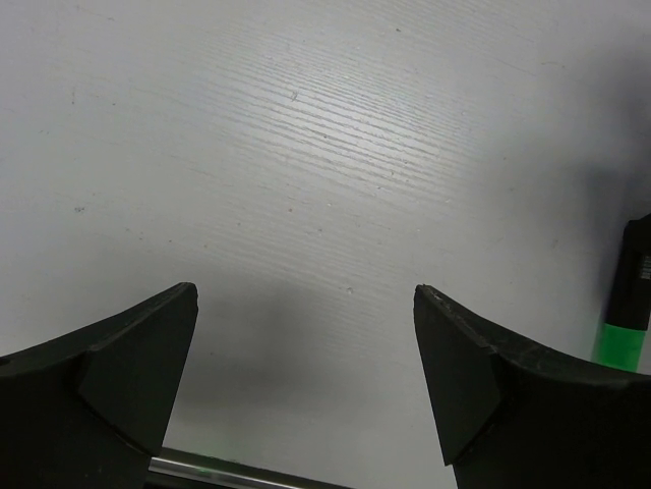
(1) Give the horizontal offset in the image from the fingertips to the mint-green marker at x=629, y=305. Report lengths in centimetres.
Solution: 21.4 cm to the right.
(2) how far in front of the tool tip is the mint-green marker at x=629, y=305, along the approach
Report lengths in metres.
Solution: 0.058 m.
